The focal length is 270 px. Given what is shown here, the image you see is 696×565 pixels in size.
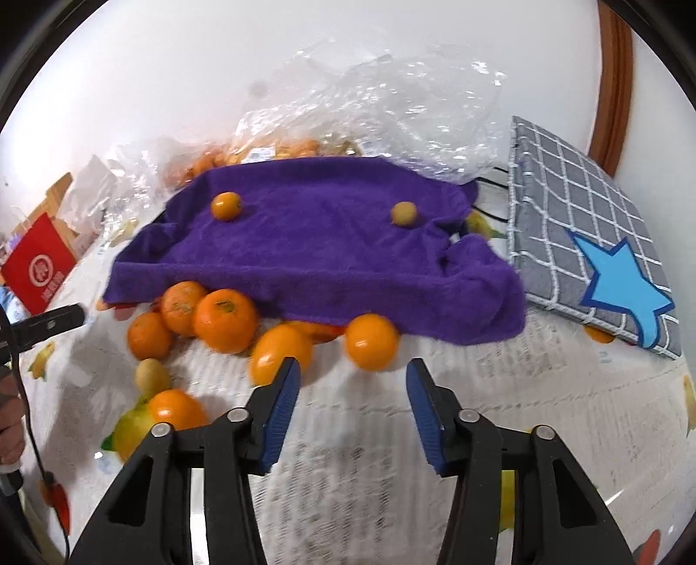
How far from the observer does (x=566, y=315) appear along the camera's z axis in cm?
16.2

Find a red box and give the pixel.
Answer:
[41,270]

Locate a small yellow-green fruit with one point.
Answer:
[403,213]

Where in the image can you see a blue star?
(596, 244)

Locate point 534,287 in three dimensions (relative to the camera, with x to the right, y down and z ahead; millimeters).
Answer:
(136, -7, 167)

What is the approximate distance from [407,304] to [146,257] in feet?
0.88

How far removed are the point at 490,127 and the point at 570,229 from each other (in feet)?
0.48

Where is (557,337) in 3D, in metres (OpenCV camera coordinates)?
(0.154, 0.031, 0.157)

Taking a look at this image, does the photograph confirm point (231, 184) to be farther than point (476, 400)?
Yes

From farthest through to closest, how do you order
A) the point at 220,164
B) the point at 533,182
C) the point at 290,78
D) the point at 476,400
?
the point at 220,164 > the point at 290,78 > the point at 533,182 > the point at 476,400

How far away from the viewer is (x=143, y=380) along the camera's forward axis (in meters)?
0.13

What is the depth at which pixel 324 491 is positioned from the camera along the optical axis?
11.0 centimetres

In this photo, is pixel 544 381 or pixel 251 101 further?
pixel 251 101

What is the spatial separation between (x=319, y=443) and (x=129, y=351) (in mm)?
180

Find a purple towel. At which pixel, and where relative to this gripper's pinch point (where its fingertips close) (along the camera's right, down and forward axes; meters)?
(313, 248), offset (-0.035, -0.078, 0.101)

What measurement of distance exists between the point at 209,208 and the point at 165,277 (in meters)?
0.16

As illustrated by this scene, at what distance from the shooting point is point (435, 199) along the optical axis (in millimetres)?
250

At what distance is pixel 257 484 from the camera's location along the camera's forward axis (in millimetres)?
111

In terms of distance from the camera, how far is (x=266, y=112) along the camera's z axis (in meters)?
0.36

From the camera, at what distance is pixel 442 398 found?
8.4cm

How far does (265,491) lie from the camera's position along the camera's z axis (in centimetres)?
10.9
